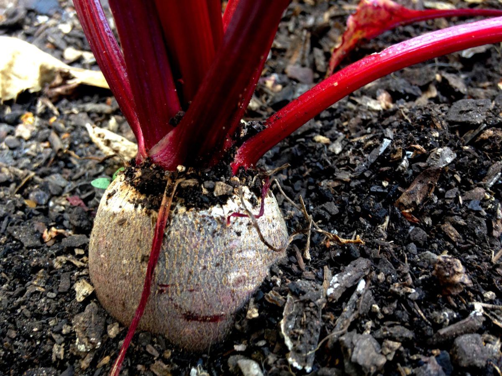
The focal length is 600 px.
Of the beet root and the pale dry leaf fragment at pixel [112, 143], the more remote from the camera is the pale dry leaf fragment.
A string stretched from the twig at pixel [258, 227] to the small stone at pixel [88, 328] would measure 7.9 cm.
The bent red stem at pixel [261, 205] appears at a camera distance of 22.7 cm.
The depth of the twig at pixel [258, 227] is 21.3 cm.
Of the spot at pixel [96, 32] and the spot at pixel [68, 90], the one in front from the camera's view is the spot at pixel [96, 32].
